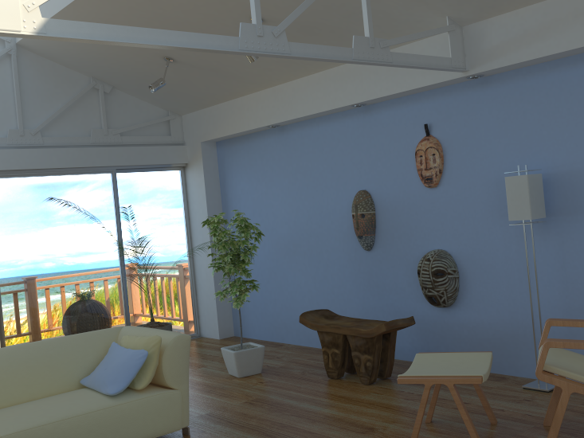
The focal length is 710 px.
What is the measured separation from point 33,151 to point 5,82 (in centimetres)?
72

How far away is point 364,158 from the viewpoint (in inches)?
243

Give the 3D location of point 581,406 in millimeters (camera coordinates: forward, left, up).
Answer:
(4334, -1770, -1148)

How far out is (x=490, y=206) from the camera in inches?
205

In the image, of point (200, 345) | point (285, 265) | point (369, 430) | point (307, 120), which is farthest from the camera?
point (200, 345)

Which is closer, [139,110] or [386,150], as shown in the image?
[386,150]

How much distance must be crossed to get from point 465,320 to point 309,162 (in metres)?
2.18

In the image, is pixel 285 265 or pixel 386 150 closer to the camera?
pixel 386 150

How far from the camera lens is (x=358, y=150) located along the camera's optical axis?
20.4 feet

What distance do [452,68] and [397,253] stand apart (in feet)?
5.68

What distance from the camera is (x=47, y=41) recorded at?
22.1 ft

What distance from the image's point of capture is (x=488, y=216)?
522 cm

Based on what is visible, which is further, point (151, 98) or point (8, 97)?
point (151, 98)

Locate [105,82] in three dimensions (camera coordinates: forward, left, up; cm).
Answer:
(752, 199, 146)

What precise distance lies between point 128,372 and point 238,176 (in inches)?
145

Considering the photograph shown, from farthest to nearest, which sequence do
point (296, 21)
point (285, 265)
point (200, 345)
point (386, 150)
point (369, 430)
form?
point (200, 345)
point (285, 265)
point (386, 150)
point (296, 21)
point (369, 430)

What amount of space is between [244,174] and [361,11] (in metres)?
2.87

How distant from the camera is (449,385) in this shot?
12.0 feet

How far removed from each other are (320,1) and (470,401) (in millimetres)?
2957

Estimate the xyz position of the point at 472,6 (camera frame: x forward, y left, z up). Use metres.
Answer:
(4.75, -1.22, 1.43)

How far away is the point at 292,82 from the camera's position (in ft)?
21.4

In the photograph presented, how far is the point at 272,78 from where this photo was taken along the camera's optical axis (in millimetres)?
6559

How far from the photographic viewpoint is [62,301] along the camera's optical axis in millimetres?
7151
